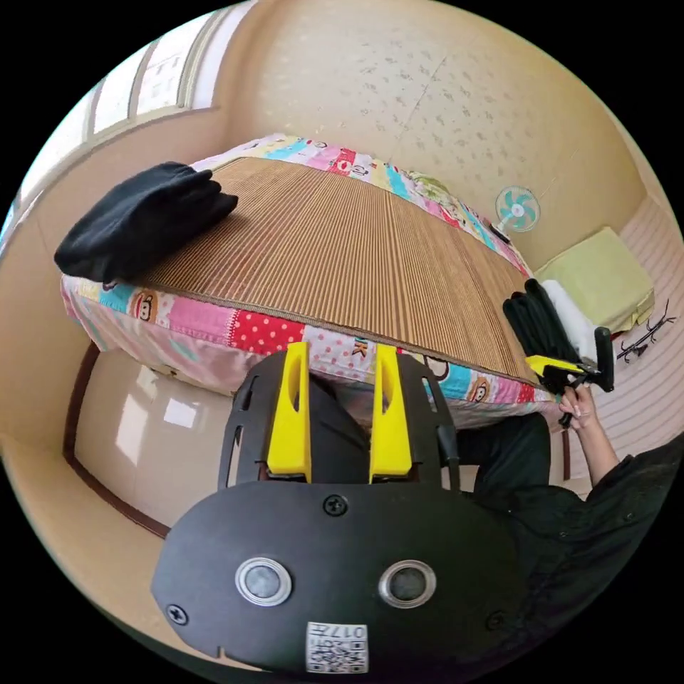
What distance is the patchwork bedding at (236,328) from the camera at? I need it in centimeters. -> 30 centimeters
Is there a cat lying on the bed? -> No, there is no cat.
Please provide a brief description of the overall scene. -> The photo is a fisheye view of a room with a patterned wall and a window, in which a bed is covered by a brown slatted mat over colourful bedding. Folded dark fabric lies at the left of the bed, while a person at the right holds a second gripping tool near further dark and white fabric. A small fan and a light green covered object stand beyond the bed.
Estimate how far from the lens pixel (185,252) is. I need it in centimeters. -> 33 centimeters
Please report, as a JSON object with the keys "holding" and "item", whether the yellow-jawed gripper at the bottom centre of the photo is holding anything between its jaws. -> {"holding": false, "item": null}
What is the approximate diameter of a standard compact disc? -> Approximately 12 centimetres.
